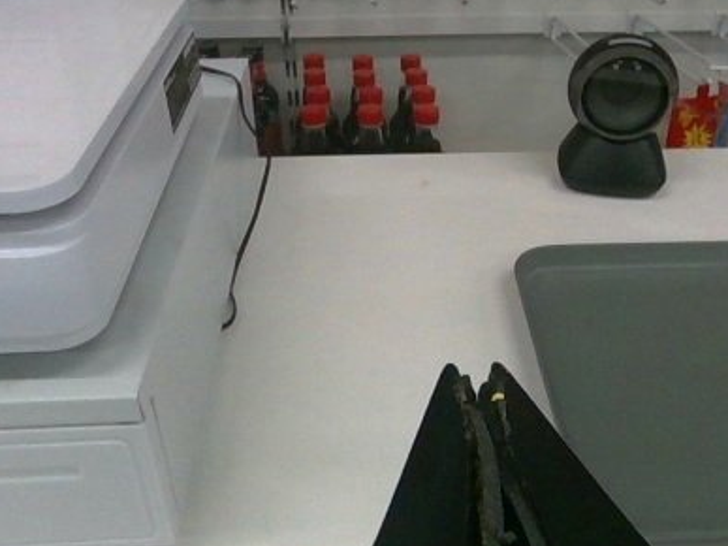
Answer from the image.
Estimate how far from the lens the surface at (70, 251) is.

292 mm

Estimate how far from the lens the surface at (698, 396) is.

451 mm

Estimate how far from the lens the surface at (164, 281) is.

373 mm

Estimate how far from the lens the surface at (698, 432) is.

429 mm

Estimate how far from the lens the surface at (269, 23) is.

1073 mm

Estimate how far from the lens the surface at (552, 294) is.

534 mm

